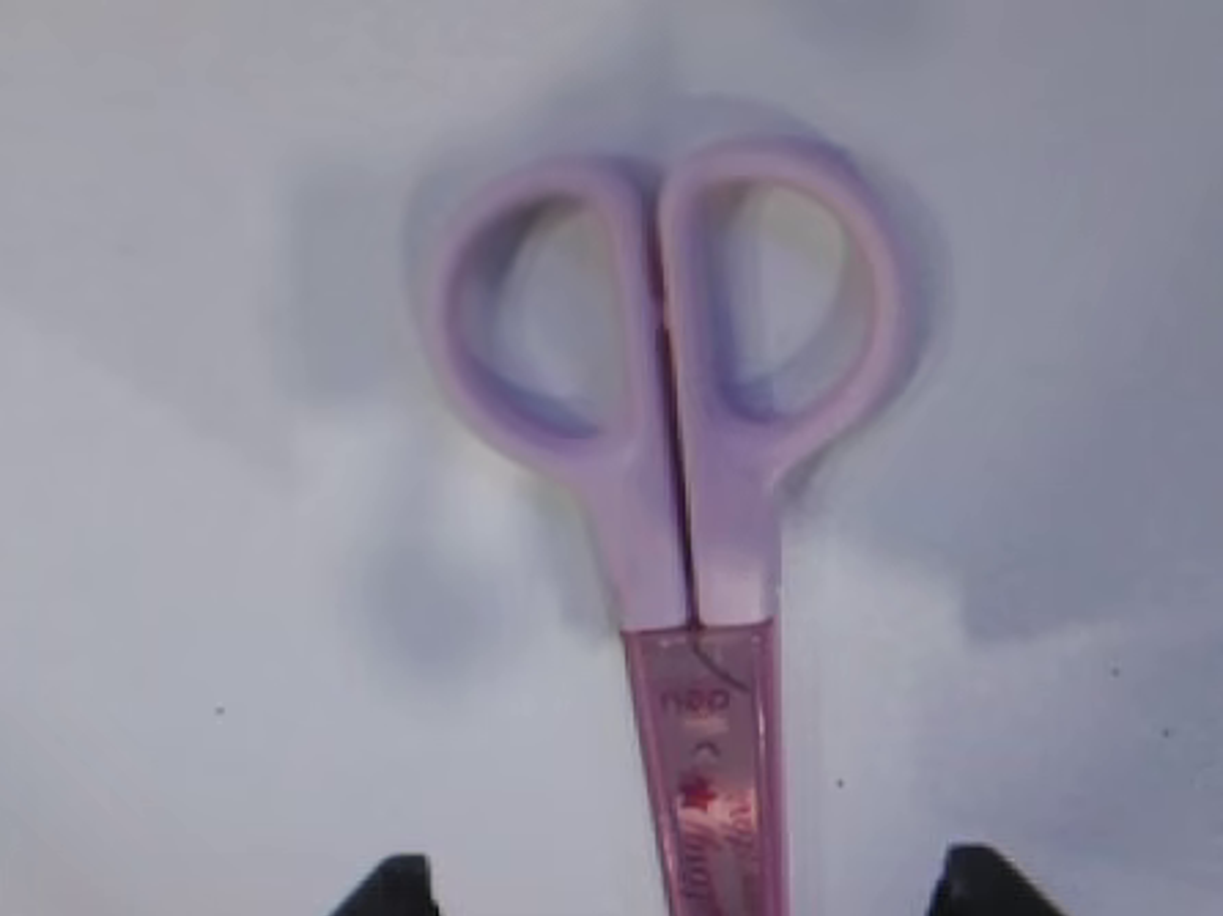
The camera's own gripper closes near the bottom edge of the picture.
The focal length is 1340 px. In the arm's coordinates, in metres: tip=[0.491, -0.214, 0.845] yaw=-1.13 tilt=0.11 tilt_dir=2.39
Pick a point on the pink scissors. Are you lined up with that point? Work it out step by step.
Pink scissors: at (678, 577)
Spot straight below the gripper: (707, 651)
Offset right in the picture ≈ -0.003 m
Offset up in the picture ≈ 0.009 m
Picture right, in the arm's axes = (cos(yaw), sin(yaw)) = (cos(-1.13), sin(-1.13)) = (0.427, -0.904)
Picture up, in the arm's axes = (-sin(yaw), cos(yaw)) = (0.904, 0.427)
Move = offset right · picture right + offset up · picture up = -0.003 · (0.427, -0.904) + 0.009 · (0.904, 0.427) = (0.007, 0.007) m
Goal = tip + move = (0.491, -0.214) + (0.007, 0.007) = (0.498, -0.207) m
Length of the move = √(0.007² + 0.007²) = 0.010 m
Lined up (within 0.02 m)? 0.010 < 0.02, so yes
